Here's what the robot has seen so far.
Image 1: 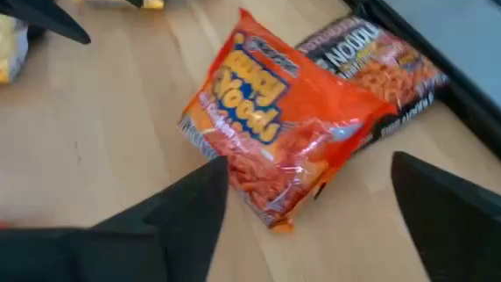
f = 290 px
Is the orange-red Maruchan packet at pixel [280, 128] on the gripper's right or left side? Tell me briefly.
I'd say left.

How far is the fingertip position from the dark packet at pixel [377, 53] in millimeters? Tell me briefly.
My estimate: 158 mm.

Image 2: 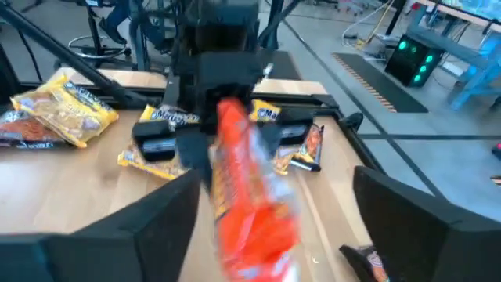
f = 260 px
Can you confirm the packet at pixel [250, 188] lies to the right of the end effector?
Nope.

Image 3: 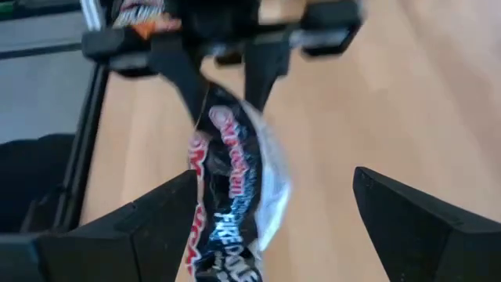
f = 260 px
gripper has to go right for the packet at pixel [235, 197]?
Nope.

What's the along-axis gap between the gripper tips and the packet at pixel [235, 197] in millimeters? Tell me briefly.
That'd be 14 mm.

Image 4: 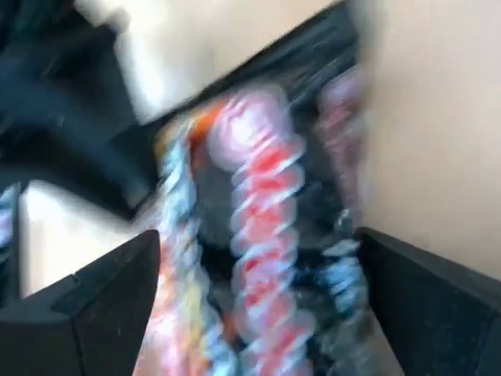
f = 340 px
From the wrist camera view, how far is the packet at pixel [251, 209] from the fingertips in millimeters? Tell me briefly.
Distance is 14 mm.

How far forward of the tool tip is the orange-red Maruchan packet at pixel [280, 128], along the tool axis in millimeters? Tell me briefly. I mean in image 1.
Estimated 78 mm.

